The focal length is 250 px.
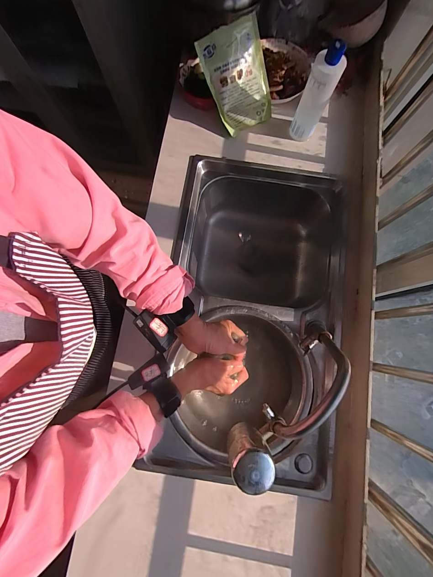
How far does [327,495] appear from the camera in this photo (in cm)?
52.8

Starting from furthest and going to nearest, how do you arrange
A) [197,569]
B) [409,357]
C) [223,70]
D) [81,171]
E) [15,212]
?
[409,357] → [223,70] → [197,569] → [81,171] → [15,212]

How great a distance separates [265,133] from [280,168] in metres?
0.113

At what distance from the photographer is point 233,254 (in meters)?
0.824

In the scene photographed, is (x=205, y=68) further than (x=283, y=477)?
Yes

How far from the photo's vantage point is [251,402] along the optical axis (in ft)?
2.063

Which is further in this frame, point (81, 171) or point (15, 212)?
point (81, 171)

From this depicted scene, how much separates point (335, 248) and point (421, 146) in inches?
11.13

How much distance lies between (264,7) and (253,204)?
0.503 metres

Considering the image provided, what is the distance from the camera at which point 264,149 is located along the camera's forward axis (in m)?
0.678

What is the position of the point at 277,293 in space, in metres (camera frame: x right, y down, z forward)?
(0.182, 0.014, 0.752)

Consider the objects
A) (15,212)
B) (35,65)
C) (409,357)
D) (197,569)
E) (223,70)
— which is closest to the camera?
(15,212)

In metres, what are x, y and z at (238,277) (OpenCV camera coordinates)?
(0.068, -0.035, 0.800)

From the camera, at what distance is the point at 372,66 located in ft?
2.125

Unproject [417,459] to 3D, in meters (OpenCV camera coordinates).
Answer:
(0.495, 0.422, 0.626)

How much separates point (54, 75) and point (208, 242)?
922 mm

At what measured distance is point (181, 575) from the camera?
50.4 cm

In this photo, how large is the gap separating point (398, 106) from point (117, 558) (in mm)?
1372

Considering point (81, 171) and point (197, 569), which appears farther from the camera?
point (197, 569)

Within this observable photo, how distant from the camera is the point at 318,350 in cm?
76.7

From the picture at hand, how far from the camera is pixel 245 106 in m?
0.655

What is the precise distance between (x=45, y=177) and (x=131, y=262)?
146mm

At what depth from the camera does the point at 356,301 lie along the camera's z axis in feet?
1.997
